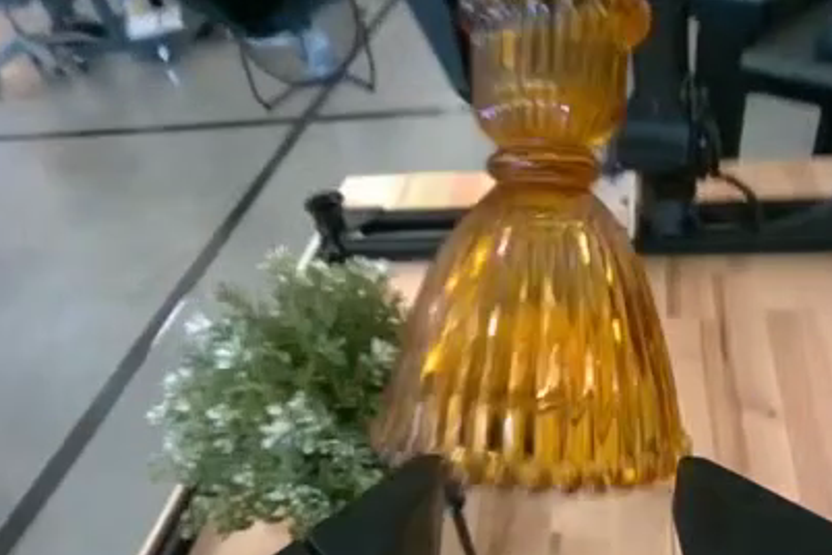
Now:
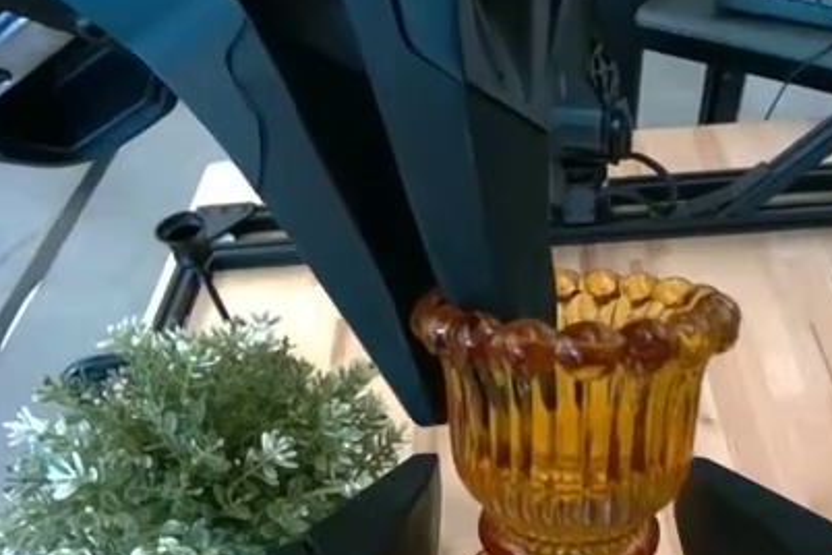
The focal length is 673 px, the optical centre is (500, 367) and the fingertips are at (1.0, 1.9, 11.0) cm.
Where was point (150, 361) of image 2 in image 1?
[292, 280]
